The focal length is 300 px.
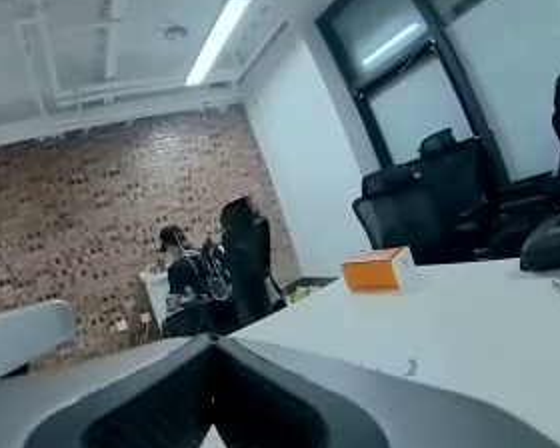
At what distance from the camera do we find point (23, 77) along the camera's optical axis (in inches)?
72.78

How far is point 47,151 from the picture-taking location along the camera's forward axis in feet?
7.553

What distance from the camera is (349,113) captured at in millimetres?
2544

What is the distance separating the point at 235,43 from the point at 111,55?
4.661 ft

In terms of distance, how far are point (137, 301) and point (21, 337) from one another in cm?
287.9

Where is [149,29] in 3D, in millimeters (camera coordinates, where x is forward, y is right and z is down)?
(2098, -1083, -1687)

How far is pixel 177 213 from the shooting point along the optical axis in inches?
116.21

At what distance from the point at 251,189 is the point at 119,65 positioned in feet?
6.377

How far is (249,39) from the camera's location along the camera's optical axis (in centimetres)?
284.5

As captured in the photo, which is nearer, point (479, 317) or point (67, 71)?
point (479, 317)

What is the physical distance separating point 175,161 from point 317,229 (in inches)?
65.76

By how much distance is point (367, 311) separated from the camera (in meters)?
0.615

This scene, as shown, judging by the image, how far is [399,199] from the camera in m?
1.852

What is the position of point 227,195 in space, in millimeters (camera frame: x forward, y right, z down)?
(3272, -579, -318)

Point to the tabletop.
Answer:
(517,329)

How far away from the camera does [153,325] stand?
8.801 ft

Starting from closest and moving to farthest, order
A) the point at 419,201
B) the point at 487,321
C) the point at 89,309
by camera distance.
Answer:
the point at 487,321 < the point at 419,201 < the point at 89,309

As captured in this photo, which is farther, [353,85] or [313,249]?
[313,249]
